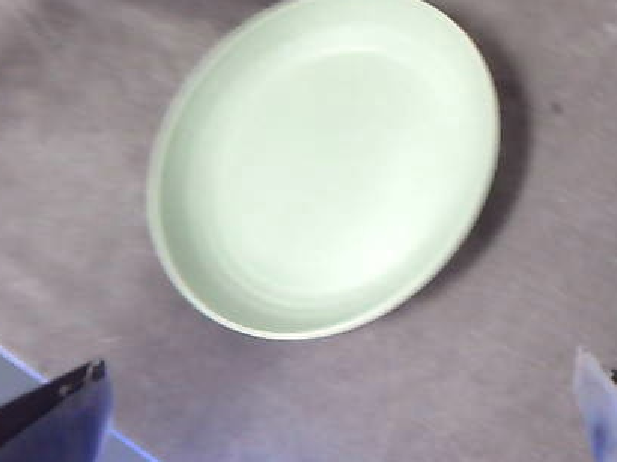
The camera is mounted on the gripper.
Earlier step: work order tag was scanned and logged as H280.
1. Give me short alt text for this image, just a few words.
Pale green plate below a gripper
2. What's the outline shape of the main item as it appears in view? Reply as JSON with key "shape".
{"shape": "oval"}
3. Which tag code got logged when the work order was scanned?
The logged work order tag was H280.
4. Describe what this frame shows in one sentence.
A pale green, empty plate sits on a greyish-brown surface, with parts of the gripper visible at the lower left and right edges.
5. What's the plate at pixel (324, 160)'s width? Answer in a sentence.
I'd say 199 millimeters.
